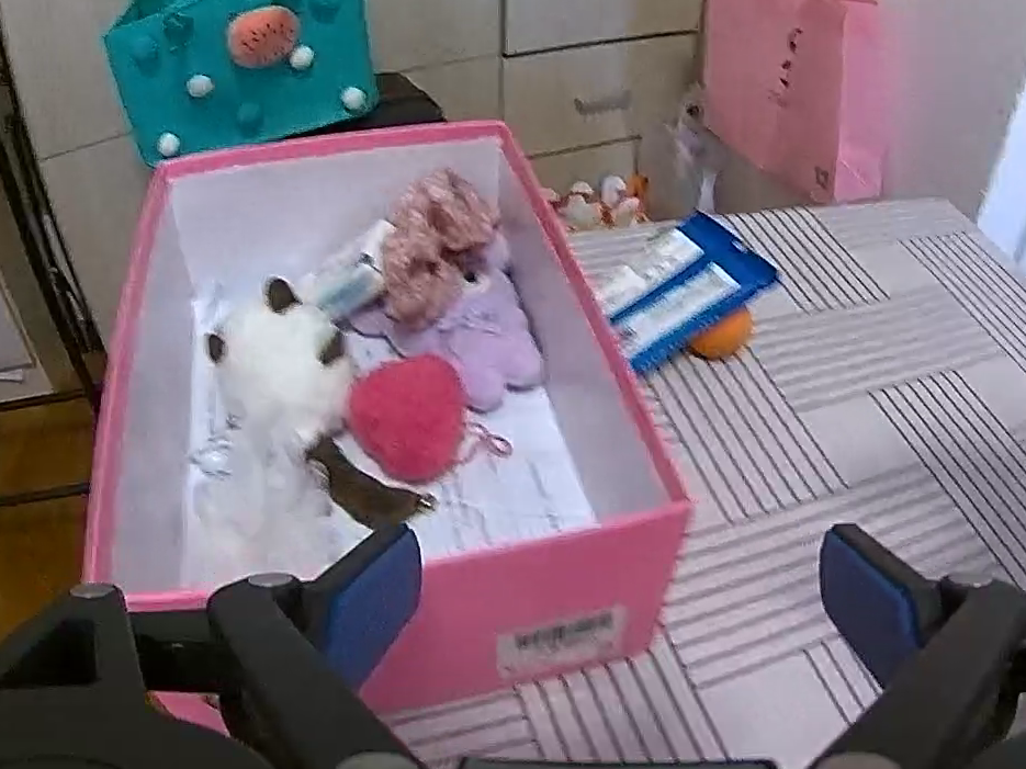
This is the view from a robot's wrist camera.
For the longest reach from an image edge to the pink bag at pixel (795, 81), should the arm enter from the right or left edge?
Left
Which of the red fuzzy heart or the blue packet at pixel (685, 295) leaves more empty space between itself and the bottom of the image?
The blue packet
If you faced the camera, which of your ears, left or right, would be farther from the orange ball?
Right
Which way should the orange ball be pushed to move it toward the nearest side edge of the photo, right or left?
Right
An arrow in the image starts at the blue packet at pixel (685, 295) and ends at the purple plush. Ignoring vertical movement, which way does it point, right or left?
Left
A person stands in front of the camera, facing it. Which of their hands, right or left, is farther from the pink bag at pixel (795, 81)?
Right
